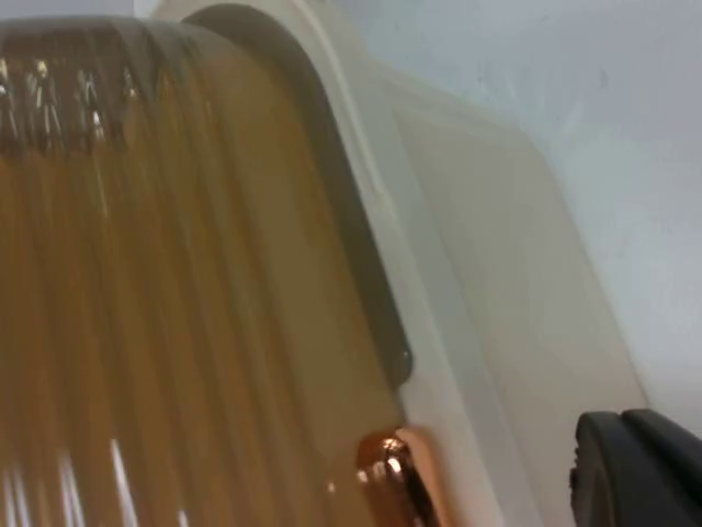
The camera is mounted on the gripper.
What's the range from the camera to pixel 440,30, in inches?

About 11.5 in

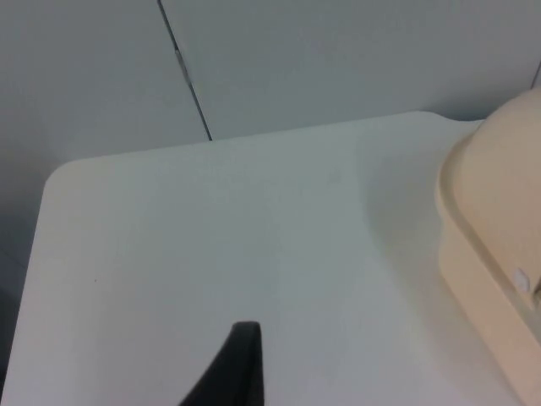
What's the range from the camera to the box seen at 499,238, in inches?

About 14.9 in

